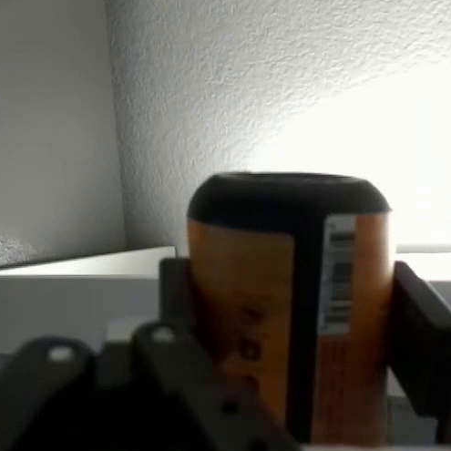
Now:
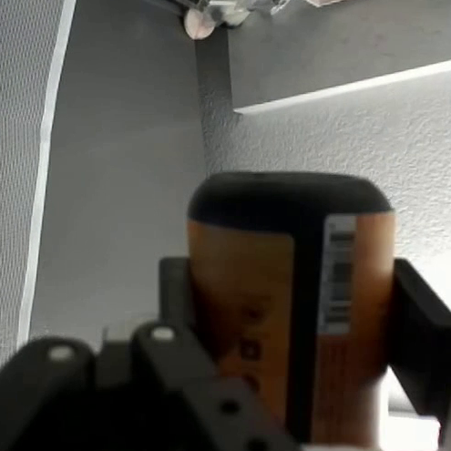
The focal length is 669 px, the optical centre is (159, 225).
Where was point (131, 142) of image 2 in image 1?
out of view
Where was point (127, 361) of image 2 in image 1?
on the gripper
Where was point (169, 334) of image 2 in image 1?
on the gripper
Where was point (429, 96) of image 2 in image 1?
out of view
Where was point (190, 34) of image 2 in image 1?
out of view
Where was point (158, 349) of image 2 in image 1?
on the gripper
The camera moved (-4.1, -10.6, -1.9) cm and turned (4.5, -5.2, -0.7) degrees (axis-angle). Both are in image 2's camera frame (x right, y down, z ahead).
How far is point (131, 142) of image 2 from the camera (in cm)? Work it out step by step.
Match in image 1: out of view, so can't triangulate
Depth by eye ≈ 70.4 cm
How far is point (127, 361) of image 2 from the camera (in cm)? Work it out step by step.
Match in image 1: it moves with the camera, so can't triangulate
Depth by eye ≈ 12.5 cm
